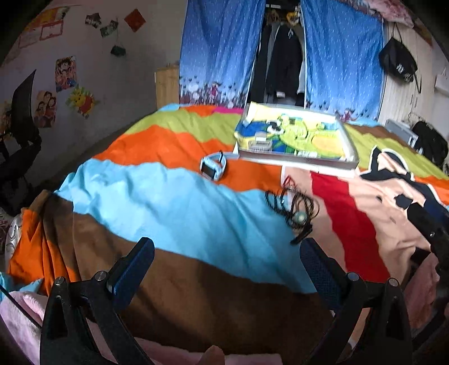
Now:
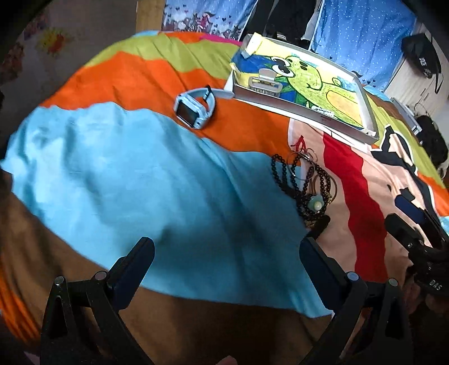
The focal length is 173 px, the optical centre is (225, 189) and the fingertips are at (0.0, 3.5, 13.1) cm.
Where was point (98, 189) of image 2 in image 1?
[155, 209]
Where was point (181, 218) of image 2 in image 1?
[207, 223]
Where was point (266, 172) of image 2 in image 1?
[262, 201]
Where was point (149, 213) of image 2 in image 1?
[189, 220]
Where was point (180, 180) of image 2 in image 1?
[206, 206]
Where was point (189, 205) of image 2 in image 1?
[212, 217]
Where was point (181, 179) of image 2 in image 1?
[207, 205]
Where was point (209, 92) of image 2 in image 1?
[222, 155]
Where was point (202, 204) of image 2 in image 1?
[220, 218]
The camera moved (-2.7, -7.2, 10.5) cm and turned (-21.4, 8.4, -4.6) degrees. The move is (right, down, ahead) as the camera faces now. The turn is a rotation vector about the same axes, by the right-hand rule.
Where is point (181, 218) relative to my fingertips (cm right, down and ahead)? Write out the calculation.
Match in image 1: (207, 223)
Lens distortion: small
With the camera's turn undone = (207, 223) rotated by (21.4, -8.4, 4.6) degrees = (180, 155)
Disparity in y = 155 - 218 = -63 px
Pixels from centre = 155 - 189 = -34 px
Depth = (focal length * move down - pixels from centre * move ahead) / disparity = (173 * (-7.2) - (-34) * 10.5) / (-63) = (-1245.6 - (-357)) / (-63) = -888.6 / (-63) = 14.1 cm
Right of the camera = (x - centre x) * depth / focal length = (181 - 225) * 14.1 / 173 = -3.6 cm
Down from the camera = (y - centre y) * depth / focal length = (218 - 189) * 14.1 / 173 = 2.4 cm
From the fingertips = (right, down, depth) - fingertips = (-3.6, 2.4, 14.1) - (0.0, 3.5, 13.1) = (-3.6, -1.1, 1.0) cm
Would closing now pinch that exact spot? maybe
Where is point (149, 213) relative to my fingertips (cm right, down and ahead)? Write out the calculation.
Match in image 1: (189, 220)
Lens distortion: small
With the camera's turn undone = (189, 220) rotated by (21.4, -8.4, 4.6) degrees = (161, 150)
Disparity in y = 150 - 213 = -63 px
Pixels from centre = 150 - 189 = -39 px
Depth = (focal length * move down - pixels from centre * move ahead) / disparity = (173 * (-7.2) - (-39) * 10.5) / (-63) = (-1245.6 - (-409.5)) / (-63) = -836.1 / (-63) = 13.3 cm
Right of the camera ≈ -6.3 cm
Down from the camera ≈ 2.0 cm
From the fingertips = (right, down, depth) - fingertips = (-6.3, 2.0, 13.3) - (0.0, 3.5, 13.1) = (-6.3, -1.5, 0.2) cm
Would closing now pinch that exact spot? no
